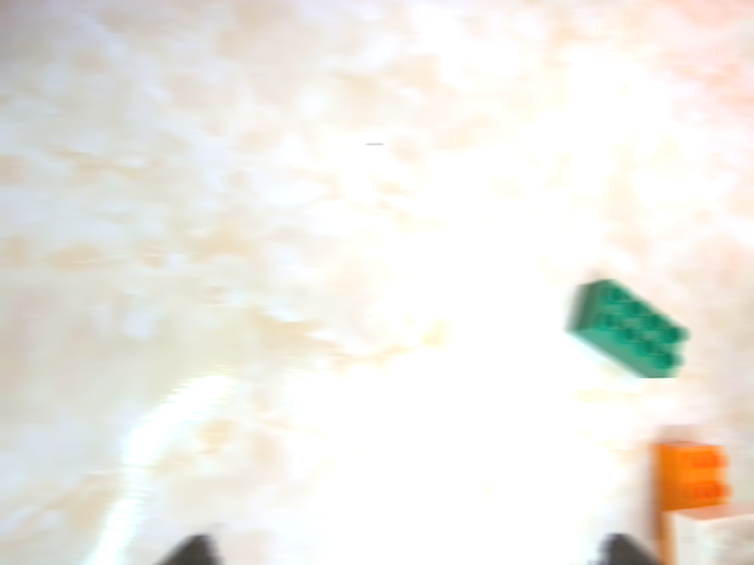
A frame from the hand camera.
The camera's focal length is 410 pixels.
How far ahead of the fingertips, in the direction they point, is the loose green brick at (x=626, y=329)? 0.145 metres
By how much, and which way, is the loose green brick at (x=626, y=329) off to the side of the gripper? 0.124 metres right
